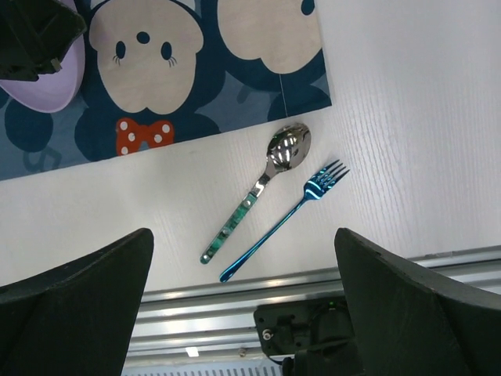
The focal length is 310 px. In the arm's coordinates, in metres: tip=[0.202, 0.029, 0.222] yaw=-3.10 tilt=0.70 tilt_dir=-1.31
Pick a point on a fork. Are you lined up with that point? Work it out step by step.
Fork: pixel (321, 183)
Spot straight below the gripper: (278, 173)
Offset right in the image ≈ 0.049 m
Offset up in the image ≈ -0.009 m
Image right, in the arm's axes = (cos(yaw), sin(yaw)) = (cos(-3.10), sin(-3.10)) = (-0.999, -0.042)
Image up, in the arm's axes = (-sin(yaw), cos(yaw)) = (0.042, -0.999)
Move = offset right · image right + offset up · image up = 0.049 · (-0.999, -0.042) + (-0.009) · (0.042, -0.999) = (-0.049, 0.007) m
Goal = tip + move = (0.202, 0.029) + (-0.049, 0.007) = (0.153, 0.036) m
Distance to move = √((-0.049)² + 0.007²) = 0.049 m
Lined up (within 0.02 m)? 0.049 ≥ 0.02, so no
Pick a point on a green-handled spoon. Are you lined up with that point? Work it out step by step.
Green-handled spoon: pixel (290, 145)
Spot straight below the gripper: (278, 173)
Offset right in the image ≈ 0.012 m
Offset up in the image ≈ 0.035 m
Image right, in the arm's axes = (cos(yaw), sin(yaw)) = (cos(-3.10), sin(-3.10)) = (-0.999, -0.042)
Image up, in the arm's axes = (-sin(yaw), cos(yaw)) = (0.042, -0.999)
Move = offset right · image right + offset up · image up = 0.012 · (-0.999, -0.042) + 0.035 · (0.042, -0.999) = (-0.011, -0.035) m
Goal = tip + move = (0.202, 0.029) + (-0.011, -0.035) = (0.191, -0.006) m
Distance to move = √((-0.011)² + (-0.035)²) = 0.037 m
Lined up (within 0.02 m)? 0.037 ≥ 0.02, so no
